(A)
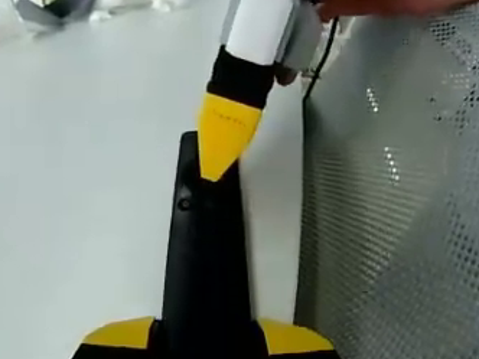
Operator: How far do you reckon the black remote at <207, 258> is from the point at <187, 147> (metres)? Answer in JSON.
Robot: {"result_m": 0.079}
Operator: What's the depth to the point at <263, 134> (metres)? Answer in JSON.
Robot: {"result_m": 0.226}
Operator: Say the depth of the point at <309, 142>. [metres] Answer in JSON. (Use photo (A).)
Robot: {"result_m": 0.239}
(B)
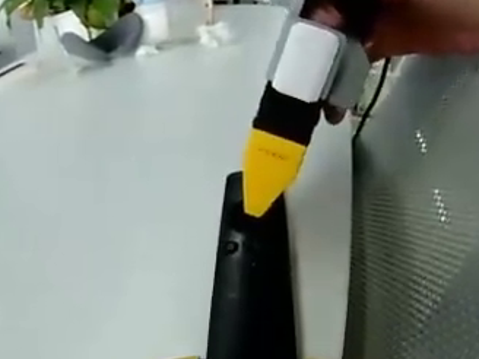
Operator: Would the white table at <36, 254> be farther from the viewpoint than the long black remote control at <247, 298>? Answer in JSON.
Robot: {"result": true}
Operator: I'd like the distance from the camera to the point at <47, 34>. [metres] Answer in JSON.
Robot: {"result_m": 0.585}
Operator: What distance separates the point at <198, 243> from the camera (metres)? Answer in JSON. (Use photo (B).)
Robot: {"result_m": 0.174}
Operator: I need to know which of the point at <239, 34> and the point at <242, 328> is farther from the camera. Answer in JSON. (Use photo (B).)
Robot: {"result": "point at <239, 34>"}
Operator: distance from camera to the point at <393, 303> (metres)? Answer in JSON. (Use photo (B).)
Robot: {"result_m": 0.138}
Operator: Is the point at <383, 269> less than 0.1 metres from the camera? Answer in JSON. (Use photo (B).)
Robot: {"result": false}
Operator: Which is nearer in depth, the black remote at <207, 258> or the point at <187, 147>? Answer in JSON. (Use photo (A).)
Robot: {"result": "black remote at <207, 258>"}
